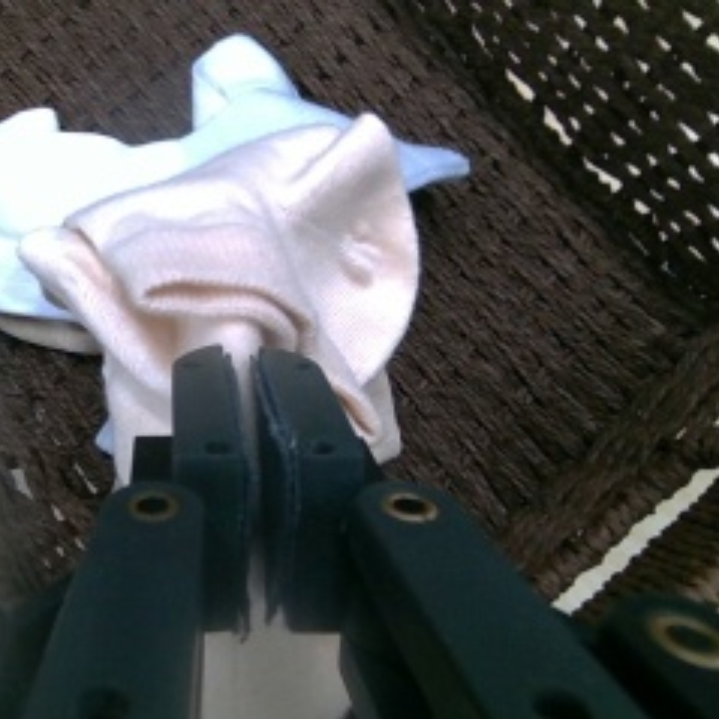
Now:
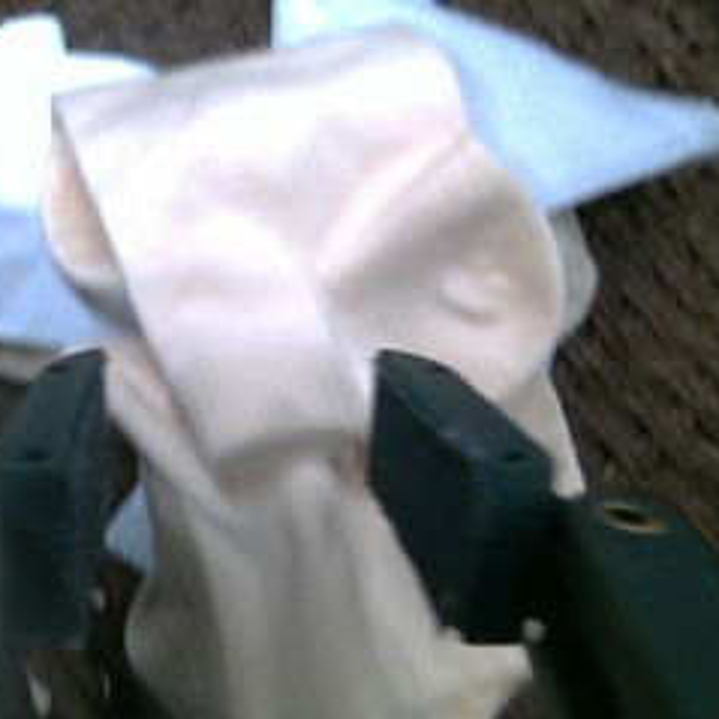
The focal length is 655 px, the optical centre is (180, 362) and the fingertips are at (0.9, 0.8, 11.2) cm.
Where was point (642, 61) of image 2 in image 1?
[430, 120]
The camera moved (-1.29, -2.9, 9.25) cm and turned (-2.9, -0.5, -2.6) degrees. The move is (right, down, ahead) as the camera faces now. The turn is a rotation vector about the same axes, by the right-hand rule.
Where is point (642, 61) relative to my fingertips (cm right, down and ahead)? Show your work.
Same point in image 1: (430, 120)
Lens distortion: small
With the camera's turn undone = (430, 120) rotated by (2.9, 0.5, 2.6) degrees = (453, 93)
Shift in x = 453 − 642 = -189 px
Pixels from centre = 453 − 180 = 273 px
Depth = (focal length × move right − pixels from centre × move ahead) ÷ shift = (655 × (-1.29) − 273 × 9.25) ÷ (-189) = (-844.95 − 2525.25) ÷ (-189) = -3370.2 ÷ (-189) = 17.8 cm
Right of the camera ≈ 12.7 cm
Down from the camera ≈ -8.3 cm
From the fingertips = (right, down, depth) − fingertips = (12.7, -8.3, 17.8) − (0.9, 0.8, 11.2) = (11.8, -9.1, 6.6) cm
Between the fingers? no
